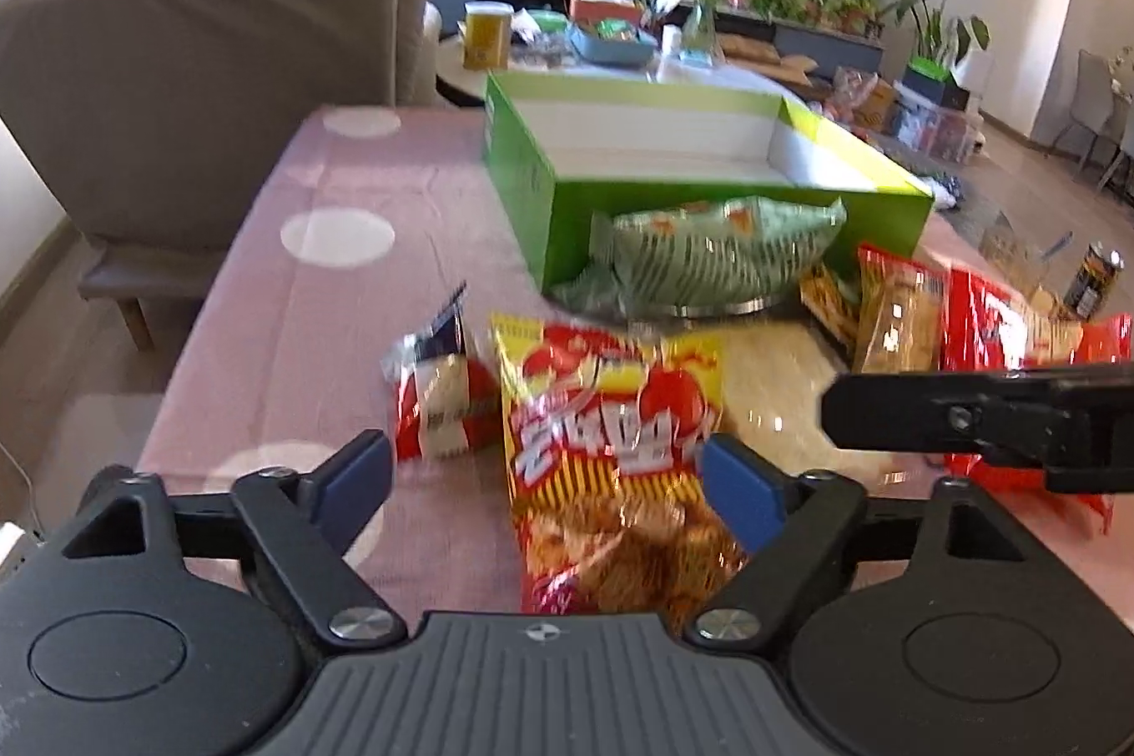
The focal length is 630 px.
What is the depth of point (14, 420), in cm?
75.7
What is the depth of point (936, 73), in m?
2.321
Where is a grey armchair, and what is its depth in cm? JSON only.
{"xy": [209, 70], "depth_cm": 57.3}
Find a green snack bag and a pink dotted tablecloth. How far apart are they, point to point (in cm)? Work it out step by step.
Green snack bag: at (710, 255), depth ≈ 28.3 cm
Pink dotted tablecloth: at (335, 237), depth ≈ 36.1 cm
Gap in the image plane ≈ 20.3 cm
Depth gap = 36.1 - 28.3 = 7.8 cm
Distance = √(gap in the image plane² + depth gap²) = √(20.3² + 7.8²) = 21.7 cm
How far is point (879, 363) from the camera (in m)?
0.271
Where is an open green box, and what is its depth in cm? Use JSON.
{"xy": [710, 163], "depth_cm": 52.8}
